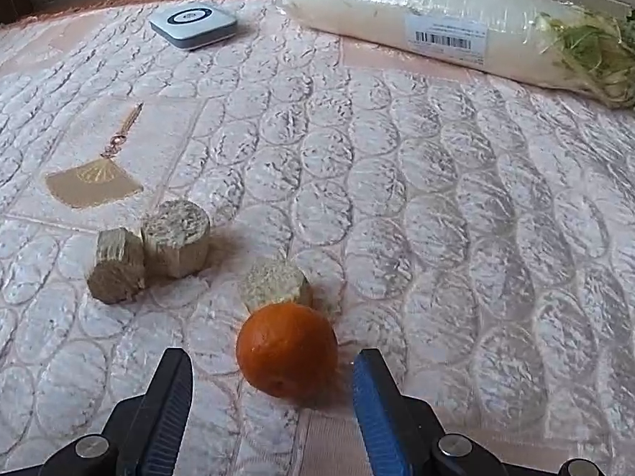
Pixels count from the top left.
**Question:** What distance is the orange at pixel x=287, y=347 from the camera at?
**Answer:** About 13.3cm.

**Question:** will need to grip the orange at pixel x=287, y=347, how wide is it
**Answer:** About 3.4cm.

